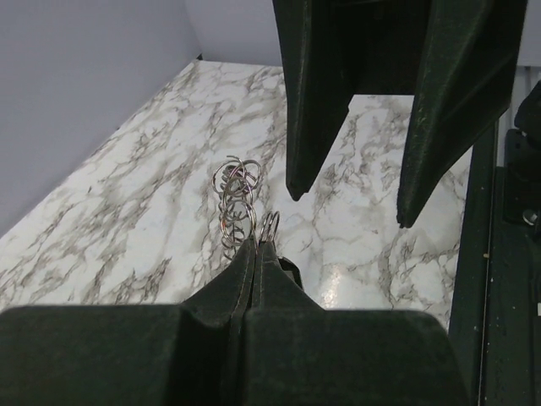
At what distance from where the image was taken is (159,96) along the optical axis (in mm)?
811

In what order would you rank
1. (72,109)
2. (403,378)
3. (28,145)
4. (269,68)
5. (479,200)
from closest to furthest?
(403,378) → (479,200) → (28,145) → (72,109) → (269,68)

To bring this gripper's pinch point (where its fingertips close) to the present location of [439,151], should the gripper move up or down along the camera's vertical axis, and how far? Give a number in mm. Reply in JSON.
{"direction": "up", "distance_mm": 39}

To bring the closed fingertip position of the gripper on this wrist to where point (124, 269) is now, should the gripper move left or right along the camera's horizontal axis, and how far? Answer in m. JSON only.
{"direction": "left", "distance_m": 0.216}

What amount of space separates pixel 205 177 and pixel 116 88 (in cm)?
33.0

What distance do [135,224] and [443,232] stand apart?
0.473m

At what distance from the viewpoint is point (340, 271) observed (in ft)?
1.441

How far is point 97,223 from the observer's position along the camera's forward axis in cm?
56.3

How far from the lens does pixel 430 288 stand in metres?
0.406

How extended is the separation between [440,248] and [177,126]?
559 millimetres

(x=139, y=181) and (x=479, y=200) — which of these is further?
(x=139, y=181)

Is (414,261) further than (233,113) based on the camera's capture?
No

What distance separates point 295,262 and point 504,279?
0.259m

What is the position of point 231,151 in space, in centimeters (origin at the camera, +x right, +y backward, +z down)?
(-7.9, -63.2, -10.5)

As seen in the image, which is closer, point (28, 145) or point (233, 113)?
point (28, 145)

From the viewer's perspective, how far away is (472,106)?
129mm

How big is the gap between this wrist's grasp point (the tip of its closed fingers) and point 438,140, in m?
0.084

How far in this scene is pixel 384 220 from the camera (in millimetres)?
481

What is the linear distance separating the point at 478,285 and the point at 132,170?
60.2 centimetres

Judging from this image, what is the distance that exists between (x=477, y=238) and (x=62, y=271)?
0.610m

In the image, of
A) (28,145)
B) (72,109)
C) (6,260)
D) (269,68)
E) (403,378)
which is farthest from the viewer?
(269,68)

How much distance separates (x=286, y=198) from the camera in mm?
536

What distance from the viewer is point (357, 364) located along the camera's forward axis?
0.099 ft

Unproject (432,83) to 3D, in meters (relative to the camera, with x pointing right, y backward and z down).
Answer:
(0.053, -0.109, -0.041)

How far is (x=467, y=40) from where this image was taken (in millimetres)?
101

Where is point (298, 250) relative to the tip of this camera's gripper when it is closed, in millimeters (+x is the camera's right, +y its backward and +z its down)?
(43, -320, 43)

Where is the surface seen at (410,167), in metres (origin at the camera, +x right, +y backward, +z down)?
(0.048, -0.114, -0.014)
